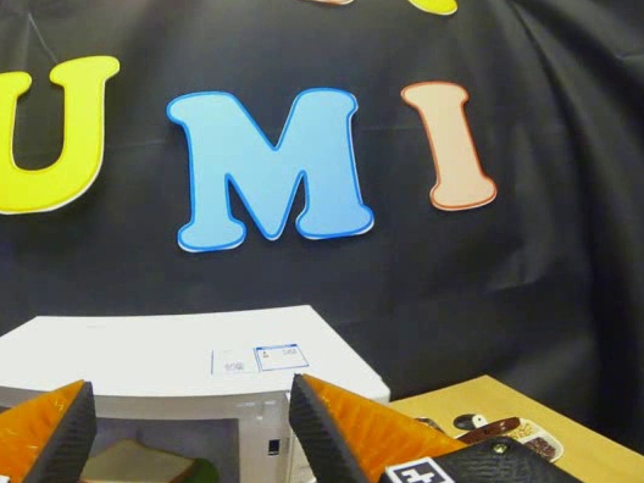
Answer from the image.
more distant: pixel (190, 448) or the microwave seen at (184, 373) ... pixel (190, 448)
pixel (488, 364) z-depth ... 74.9 cm
Distance (pixel (367, 217), the microwave seen at (184, 373)) ... 46.7 cm
